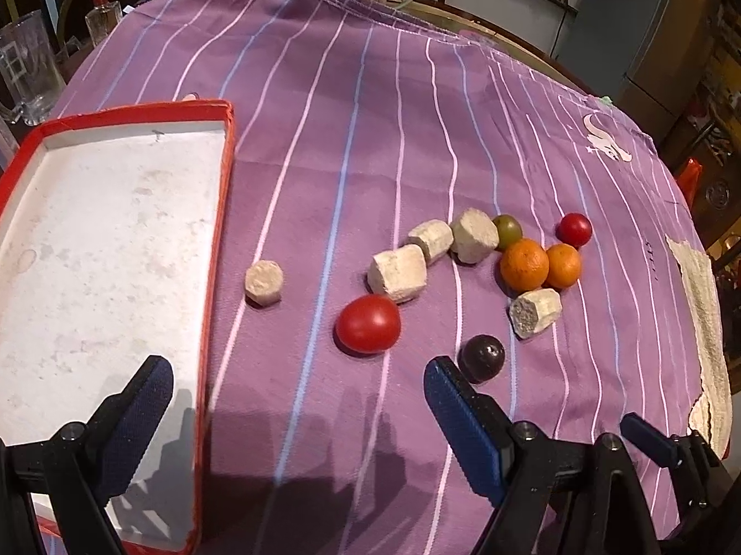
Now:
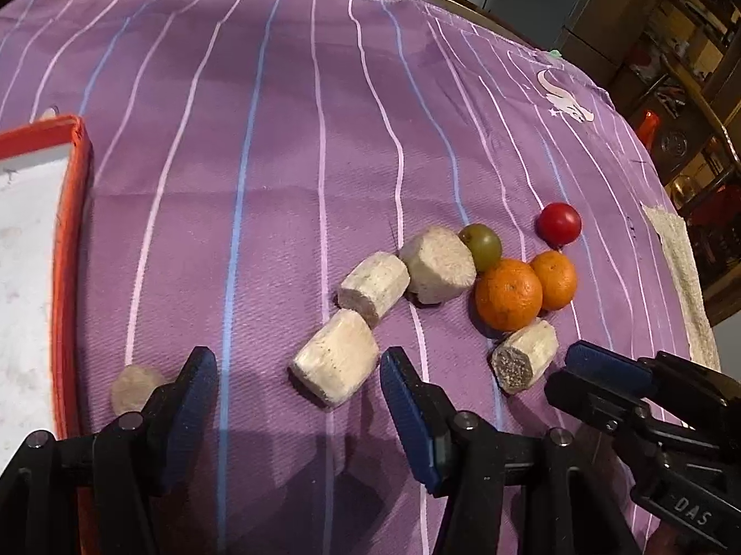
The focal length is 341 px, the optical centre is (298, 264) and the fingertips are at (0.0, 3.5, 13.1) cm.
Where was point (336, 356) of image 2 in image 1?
[399, 263]
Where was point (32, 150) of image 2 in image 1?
[182, 120]
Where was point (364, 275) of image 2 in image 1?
[423, 229]
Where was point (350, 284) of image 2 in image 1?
[414, 233]
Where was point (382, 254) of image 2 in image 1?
[436, 220]
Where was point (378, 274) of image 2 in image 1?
[432, 230]
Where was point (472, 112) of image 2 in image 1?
[516, 142]
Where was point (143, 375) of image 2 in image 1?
[273, 266]
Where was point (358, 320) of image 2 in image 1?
[418, 250]
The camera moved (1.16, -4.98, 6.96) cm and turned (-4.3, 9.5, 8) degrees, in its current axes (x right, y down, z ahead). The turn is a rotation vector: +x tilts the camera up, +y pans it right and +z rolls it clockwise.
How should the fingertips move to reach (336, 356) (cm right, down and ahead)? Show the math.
Same point in image 1: (399, 263)
Lens distortion: small
Corrected for the turn = (399, 263) rotated by (4.3, -9.5, -8) degrees = (337, 228)
Parallax in y = 228 - 356 = -128 px
Pixels from centre = 228 - 264 = -36 px
Depth = (focal length * move down - pixels from centre * move ahead) / parallax = (341 * (-4.98) - (-36) * 6.96) / (-128) = (-1698.18 - (-250.56)) / (-128) = -1447.62 / (-128) = 11.3 cm
Right of the camera ~ 1.3 cm
Down from the camera ~ 3.2 cm
Offset = (right, down, depth) - fingertips = (1.3, 3.2, 11.3) - (0.0, 3.5, 13.1) = (1.3, -0.3, -1.8) cm
Is that point where the fingertips would close? yes
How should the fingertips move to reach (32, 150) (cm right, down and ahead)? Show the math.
Same point in image 1: (182, 120)
Lens distortion: too large to triangulate
Depth by eye ~ 15.2 cm
Right of the camera ~ -16.3 cm
Down from the camera ~ -7.0 cm
Offset = (right, down, depth) - fingertips = (-16.3, -7.0, 15.2) - (0.0, 3.5, 13.1) = (-16.3, -10.5, 2.1) cm
Is that point where the fingertips would close? no
